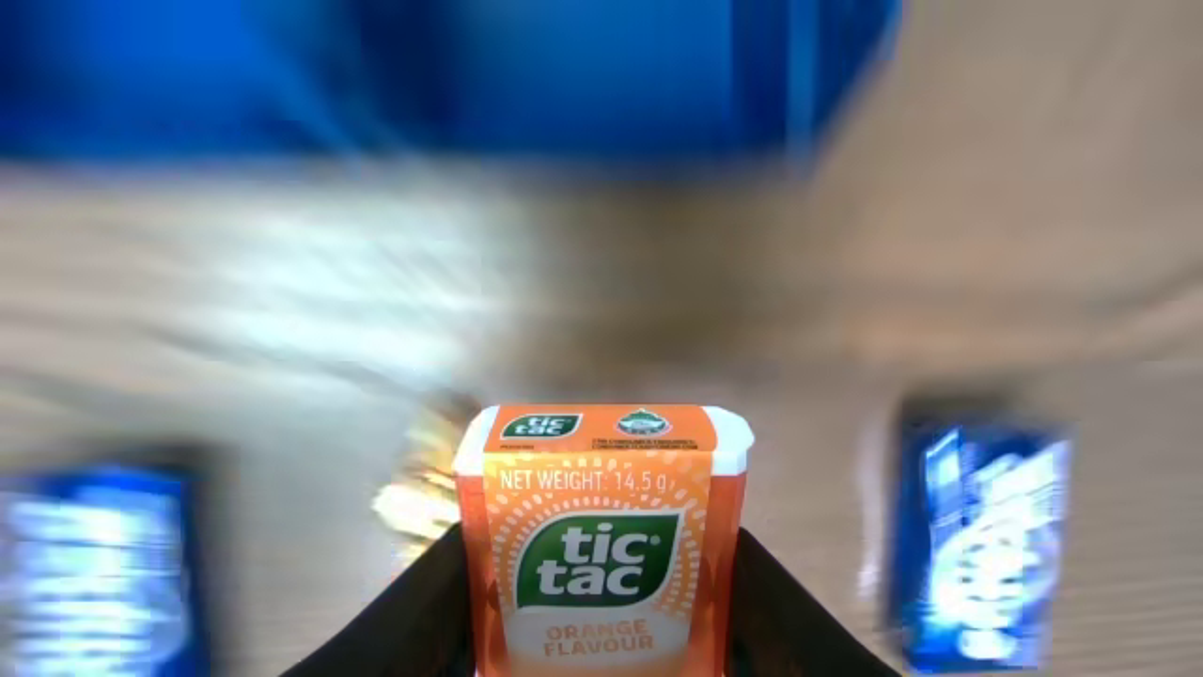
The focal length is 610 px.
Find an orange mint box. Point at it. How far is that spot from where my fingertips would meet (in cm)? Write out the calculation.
Where the fingertips would meet: pixel (590, 565), depth: about 9.6 cm
Orange mint box: pixel (598, 486), depth: about 7.5 cm
Forward = object depth - fingertip depth = 7.5 - 9.6 = -2.1 cm
Right of the fingertips: about 0.1 cm
Down from the fingertips: about -1.8 cm
Straight-line distance = sqrt(forward^2 + right^2 + down^2) = sqrt((-2.1)^2 + 0.1^2 + (-1.8)^2) = 2.8 cm
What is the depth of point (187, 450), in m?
0.176
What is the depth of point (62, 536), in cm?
16.5
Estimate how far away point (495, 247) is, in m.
0.177
